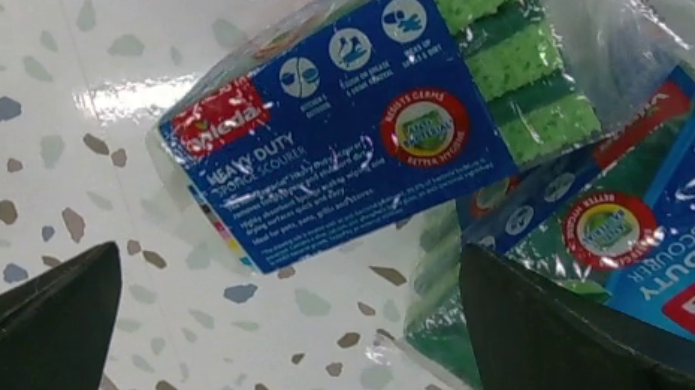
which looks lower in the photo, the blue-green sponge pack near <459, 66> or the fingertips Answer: the fingertips
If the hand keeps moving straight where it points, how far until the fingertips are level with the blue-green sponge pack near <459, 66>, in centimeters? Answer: 4.2
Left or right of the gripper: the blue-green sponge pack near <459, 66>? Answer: right
